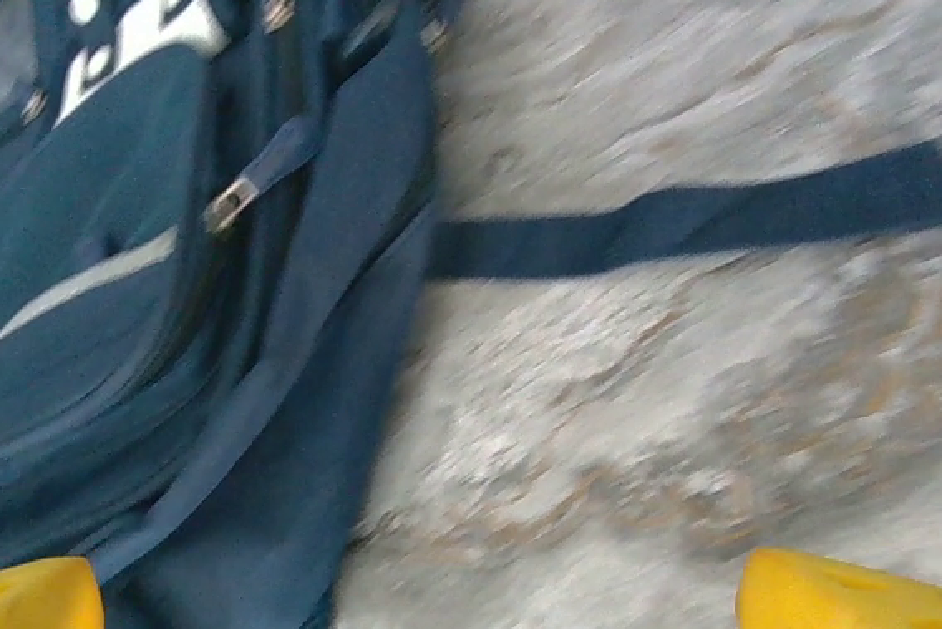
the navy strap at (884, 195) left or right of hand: Right.
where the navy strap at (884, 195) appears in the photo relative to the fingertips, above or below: Above.
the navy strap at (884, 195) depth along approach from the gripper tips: 10.7 cm.
